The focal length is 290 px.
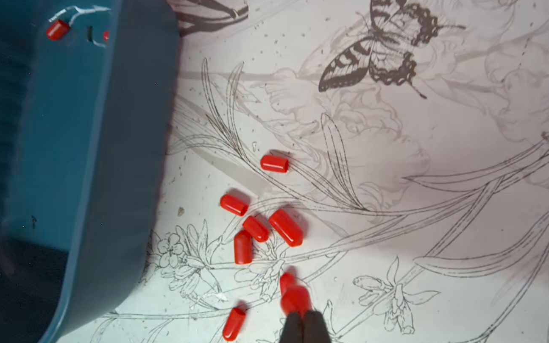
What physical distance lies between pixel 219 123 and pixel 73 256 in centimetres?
10.9

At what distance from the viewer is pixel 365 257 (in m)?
0.168

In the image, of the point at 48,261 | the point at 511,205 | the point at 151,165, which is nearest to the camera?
the point at 511,205

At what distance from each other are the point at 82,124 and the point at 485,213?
29.4 centimetres

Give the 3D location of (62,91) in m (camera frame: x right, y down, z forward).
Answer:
(-0.175, -0.062, 0.257)

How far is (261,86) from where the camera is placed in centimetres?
20.1

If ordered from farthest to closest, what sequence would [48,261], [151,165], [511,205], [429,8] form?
[48,261] → [151,165] → [429,8] → [511,205]

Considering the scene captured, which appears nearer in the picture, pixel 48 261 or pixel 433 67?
pixel 433 67

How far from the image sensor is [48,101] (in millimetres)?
261

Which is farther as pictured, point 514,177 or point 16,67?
point 16,67

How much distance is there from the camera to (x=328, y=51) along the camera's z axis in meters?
0.187

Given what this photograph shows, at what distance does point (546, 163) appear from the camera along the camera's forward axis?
14.0cm

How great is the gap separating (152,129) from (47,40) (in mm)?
153

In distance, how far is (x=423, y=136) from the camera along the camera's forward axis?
163mm

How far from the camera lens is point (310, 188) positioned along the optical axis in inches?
7.20

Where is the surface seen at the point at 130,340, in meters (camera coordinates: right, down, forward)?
(-0.100, 0.111, 0.217)

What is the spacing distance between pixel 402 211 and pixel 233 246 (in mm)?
107

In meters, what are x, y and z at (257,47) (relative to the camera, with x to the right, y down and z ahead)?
(-0.011, -0.083, 0.205)

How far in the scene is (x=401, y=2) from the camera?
17.4cm

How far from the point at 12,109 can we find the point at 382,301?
31.8cm

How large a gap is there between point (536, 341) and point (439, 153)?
10.2cm

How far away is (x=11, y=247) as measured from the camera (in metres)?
0.254
